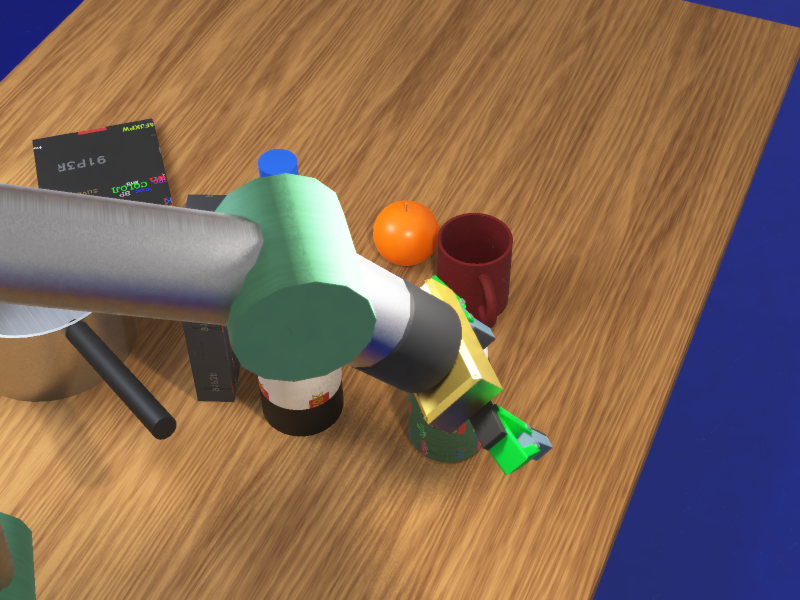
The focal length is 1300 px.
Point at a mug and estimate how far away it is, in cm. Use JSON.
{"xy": [476, 247], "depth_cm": 129.7}
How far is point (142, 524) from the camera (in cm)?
112.5
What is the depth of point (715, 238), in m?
1.354
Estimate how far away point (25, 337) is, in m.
1.145
